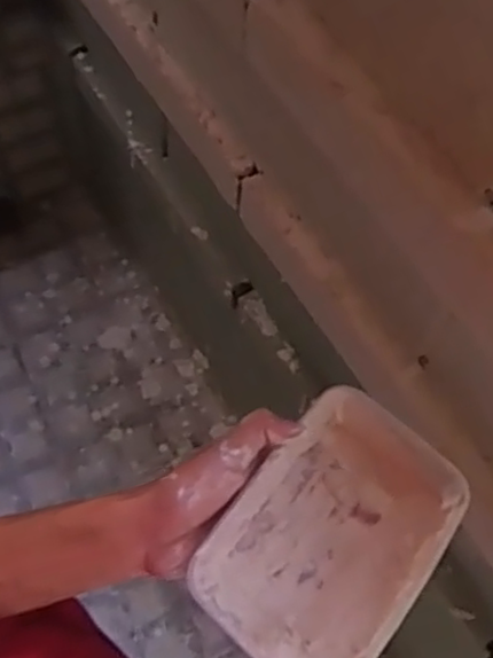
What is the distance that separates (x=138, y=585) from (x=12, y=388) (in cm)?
49.9

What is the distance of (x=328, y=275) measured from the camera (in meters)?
0.933

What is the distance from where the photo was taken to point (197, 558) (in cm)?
45.8

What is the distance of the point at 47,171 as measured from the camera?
181.7 cm

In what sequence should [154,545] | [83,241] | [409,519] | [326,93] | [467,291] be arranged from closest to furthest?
[154,545] < [409,519] < [467,291] < [326,93] < [83,241]

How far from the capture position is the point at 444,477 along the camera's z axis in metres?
0.502

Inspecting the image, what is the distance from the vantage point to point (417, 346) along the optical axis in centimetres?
86.5

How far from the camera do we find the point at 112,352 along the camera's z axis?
1761 mm

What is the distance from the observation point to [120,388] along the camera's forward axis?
1712 millimetres

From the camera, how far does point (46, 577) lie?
46.2 cm

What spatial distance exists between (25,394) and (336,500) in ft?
4.229

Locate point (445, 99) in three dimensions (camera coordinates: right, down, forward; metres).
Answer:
(0.162, -0.187, 0.620)

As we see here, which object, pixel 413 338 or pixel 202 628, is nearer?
pixel 413 338

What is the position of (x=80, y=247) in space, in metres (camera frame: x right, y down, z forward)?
(-0.401, -0.199, 1.889)

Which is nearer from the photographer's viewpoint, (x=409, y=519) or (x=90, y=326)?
(x=409, y=519)

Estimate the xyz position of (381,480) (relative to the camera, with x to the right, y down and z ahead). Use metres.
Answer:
(0.092, 0.103, 0.530)

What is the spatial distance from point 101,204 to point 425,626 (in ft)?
3.866

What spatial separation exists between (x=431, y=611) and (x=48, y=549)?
47.45 inches

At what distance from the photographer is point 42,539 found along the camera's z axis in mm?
456

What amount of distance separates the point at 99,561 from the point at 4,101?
4.549ft

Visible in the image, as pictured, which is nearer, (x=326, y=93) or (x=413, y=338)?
(x=326, y=93)

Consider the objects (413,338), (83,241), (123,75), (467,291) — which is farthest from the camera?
(83,241)

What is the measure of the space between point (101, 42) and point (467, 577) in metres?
1.129
